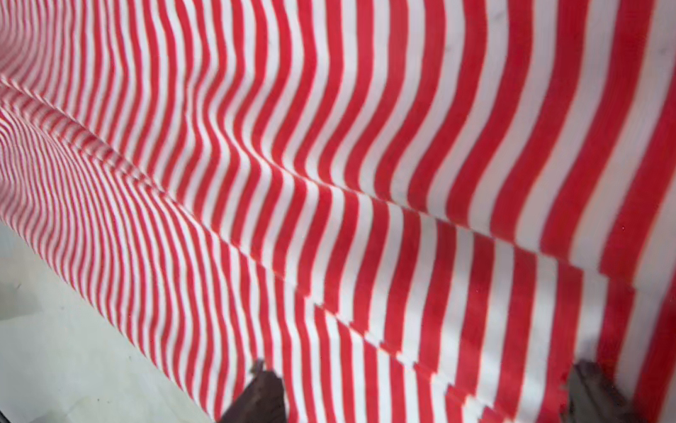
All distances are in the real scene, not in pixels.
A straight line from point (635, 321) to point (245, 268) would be 0.123 m long.
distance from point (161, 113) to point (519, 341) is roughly 0.136 m
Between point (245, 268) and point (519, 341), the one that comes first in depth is point (519, 341).
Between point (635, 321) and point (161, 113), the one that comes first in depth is point (635, 321).
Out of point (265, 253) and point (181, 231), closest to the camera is point (265, 253).
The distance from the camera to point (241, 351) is 0.192 m.
